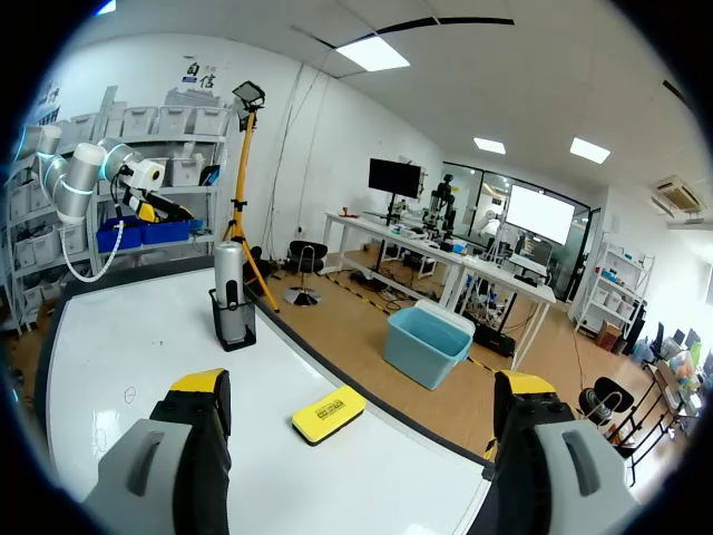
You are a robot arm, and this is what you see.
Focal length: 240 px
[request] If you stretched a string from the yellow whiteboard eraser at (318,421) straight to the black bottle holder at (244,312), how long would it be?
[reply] It comes to 0.228 metres.
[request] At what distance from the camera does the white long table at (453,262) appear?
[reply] 1.681 metres.
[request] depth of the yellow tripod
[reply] The depth is 1.779 metres.
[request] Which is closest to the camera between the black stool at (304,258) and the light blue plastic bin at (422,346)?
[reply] It looks like the light blue plastic bin is nearer.
